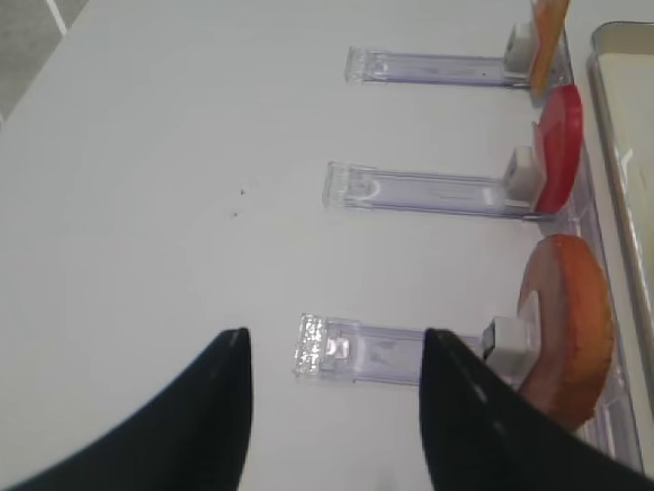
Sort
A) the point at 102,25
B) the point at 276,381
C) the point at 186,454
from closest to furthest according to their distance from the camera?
the point at 186,454 < the point at 276,381 < the point at 102,25

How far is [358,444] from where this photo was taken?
305 mm

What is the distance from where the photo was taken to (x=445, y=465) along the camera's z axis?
0.329ft

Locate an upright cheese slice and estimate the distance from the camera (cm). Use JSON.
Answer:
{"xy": [551, 11], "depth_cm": 39.7}

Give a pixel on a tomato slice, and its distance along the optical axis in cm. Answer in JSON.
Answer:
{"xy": [560, 145], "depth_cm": 33.4}

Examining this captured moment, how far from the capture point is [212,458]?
0.090 meters

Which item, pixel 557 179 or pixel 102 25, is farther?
pixel 102 25

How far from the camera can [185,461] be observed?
2.91 inches

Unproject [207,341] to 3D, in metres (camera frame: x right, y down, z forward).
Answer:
(-0.073, 0.059, 0.342)

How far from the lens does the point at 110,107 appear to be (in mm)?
464

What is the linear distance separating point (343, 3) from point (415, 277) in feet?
1.031

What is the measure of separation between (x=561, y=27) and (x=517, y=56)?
0.053 metres

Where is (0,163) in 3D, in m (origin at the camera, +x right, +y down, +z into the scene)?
(-0.254, -0.064, 0.433)

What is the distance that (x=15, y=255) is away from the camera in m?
0.384

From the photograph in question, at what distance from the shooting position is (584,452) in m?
0.074

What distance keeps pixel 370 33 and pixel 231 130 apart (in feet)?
0.556

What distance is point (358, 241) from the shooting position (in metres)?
0.378

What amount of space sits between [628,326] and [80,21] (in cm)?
53.7

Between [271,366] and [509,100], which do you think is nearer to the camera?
[271,366]
